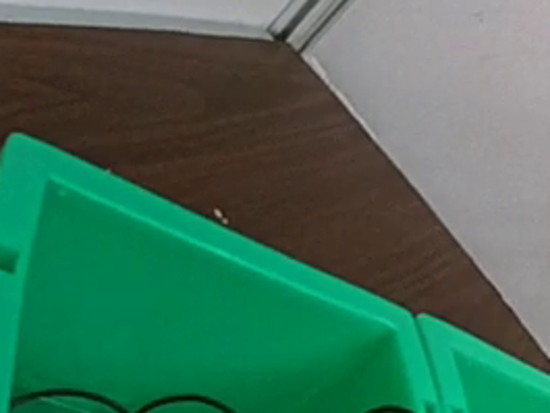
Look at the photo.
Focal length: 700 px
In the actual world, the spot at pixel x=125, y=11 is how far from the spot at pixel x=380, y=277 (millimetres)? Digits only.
225
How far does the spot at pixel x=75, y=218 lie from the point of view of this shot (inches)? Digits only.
5.6
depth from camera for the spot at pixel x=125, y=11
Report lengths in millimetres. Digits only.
419
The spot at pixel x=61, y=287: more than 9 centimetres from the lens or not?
Yep.
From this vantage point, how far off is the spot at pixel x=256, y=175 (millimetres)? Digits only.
358
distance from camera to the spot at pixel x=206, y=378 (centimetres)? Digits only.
18.2
